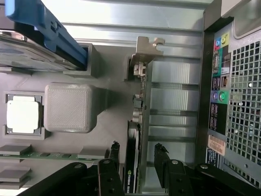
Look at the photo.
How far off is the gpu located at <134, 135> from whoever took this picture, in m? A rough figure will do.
0.16 m.
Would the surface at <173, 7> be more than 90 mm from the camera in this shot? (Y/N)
Y.
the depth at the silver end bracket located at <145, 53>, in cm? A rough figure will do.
11 cm.
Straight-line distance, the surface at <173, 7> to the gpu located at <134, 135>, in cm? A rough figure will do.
19 cm.
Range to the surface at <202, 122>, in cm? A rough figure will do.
23 cm.
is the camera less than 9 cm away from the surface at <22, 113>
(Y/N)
N.
